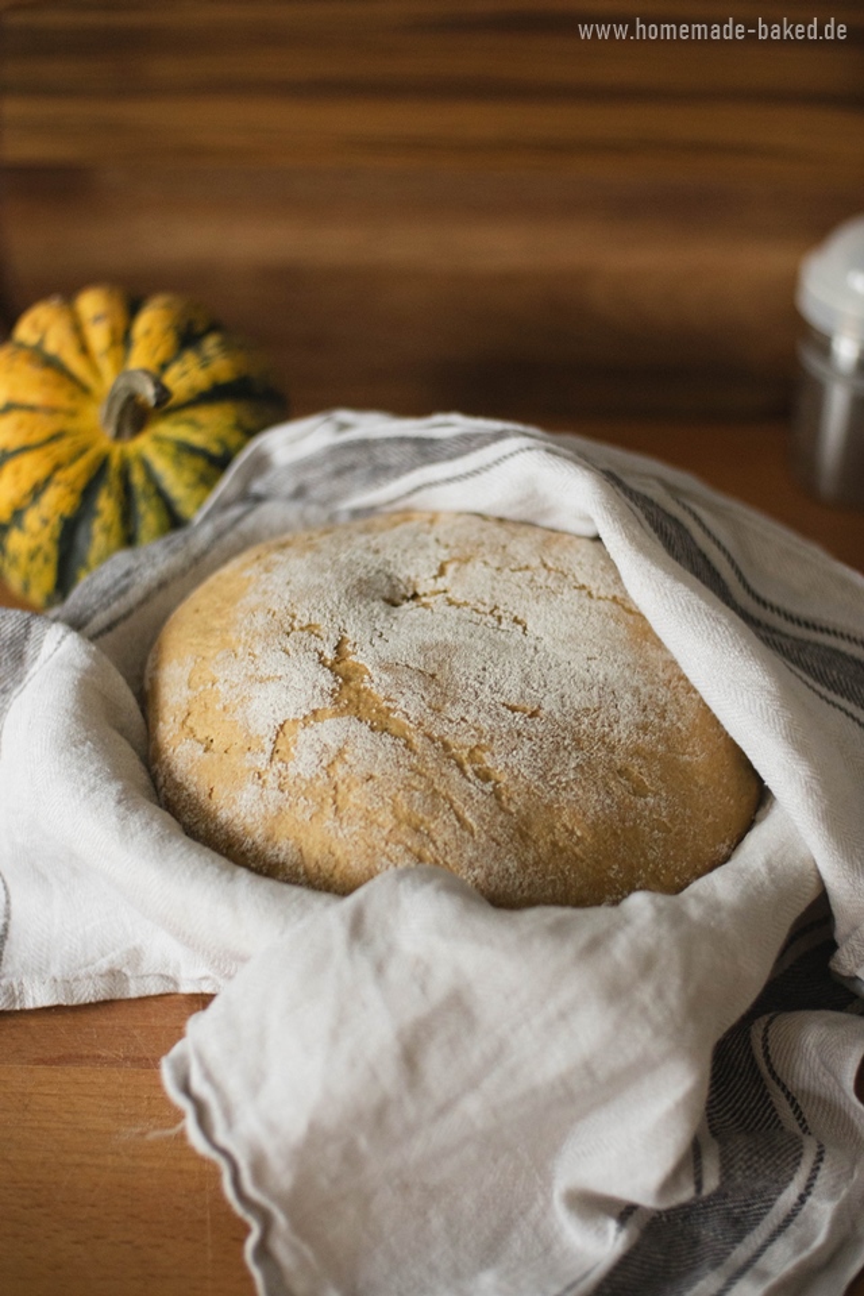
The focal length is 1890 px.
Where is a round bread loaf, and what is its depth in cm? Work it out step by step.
Position in the image: (439, 718)
Edge pixels: (153, 664), (752, 772)
Size in the image = √((752 − 153)² + (772 − 664)²) = 609 px
Actual size ≈ 22.0 cm
Distance = focal length × actual size / size in the image = 1890 × 22.0 / 609 = 68.3 cm
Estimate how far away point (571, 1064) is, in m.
0.60
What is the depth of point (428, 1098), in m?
0.60
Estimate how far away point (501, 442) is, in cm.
77.4
